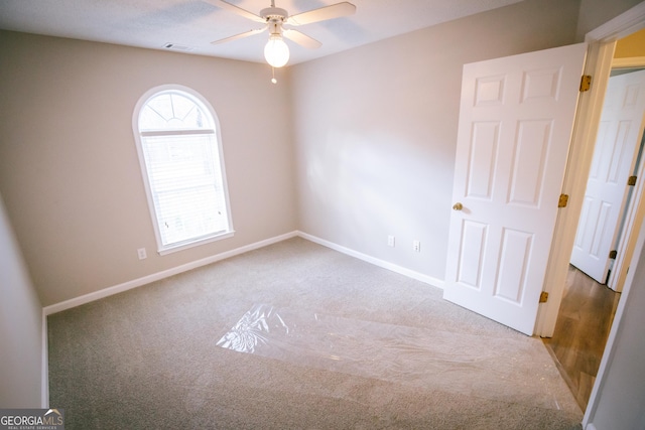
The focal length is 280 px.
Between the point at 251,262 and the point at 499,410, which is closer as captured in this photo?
the point at 499,410

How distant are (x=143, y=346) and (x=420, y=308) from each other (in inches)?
96.7

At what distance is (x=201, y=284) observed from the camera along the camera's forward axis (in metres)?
3.30

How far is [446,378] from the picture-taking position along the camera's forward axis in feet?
6.36

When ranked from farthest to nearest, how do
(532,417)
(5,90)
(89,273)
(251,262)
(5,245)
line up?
(251,262) → (89,273) → (5,90) → (5,245) → (532,417)

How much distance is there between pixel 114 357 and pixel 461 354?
269 centimetres

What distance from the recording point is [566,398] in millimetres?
1765

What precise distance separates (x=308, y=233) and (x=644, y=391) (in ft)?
12.3

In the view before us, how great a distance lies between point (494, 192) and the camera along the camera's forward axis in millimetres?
2301

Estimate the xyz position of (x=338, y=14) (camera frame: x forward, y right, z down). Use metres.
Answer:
(1.59, 0.09, -1.13)

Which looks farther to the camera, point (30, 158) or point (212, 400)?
point (30, 158)

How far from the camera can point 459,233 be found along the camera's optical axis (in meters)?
2.60

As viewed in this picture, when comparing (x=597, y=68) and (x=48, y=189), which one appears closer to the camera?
(x=597, y=68)

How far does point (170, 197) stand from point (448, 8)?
3.39 m

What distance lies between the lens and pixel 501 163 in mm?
2221

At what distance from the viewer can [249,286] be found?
3225mm

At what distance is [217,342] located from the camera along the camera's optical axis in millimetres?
2365

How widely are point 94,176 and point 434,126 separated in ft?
11.3

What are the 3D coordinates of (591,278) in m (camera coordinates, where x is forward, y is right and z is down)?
(3.12, 2.96, 0.70)

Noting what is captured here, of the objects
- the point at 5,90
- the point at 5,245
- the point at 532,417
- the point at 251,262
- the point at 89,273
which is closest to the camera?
the point at 532,417

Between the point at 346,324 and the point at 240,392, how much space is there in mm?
1001

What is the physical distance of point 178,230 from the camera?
11.7ft

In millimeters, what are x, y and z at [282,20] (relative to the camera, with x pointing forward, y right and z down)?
(1660, -233, -1141)
